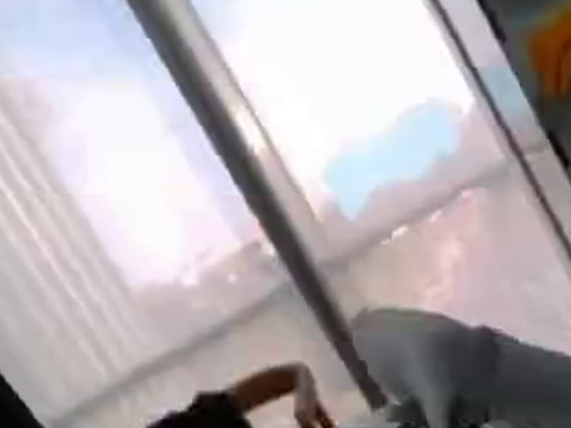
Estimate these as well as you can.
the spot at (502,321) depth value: 1643 millimetres
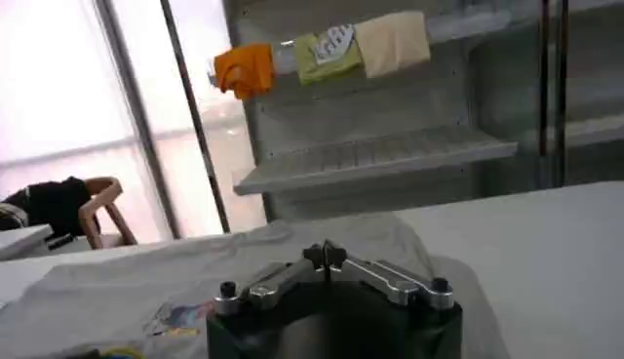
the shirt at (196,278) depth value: 413 millimetres
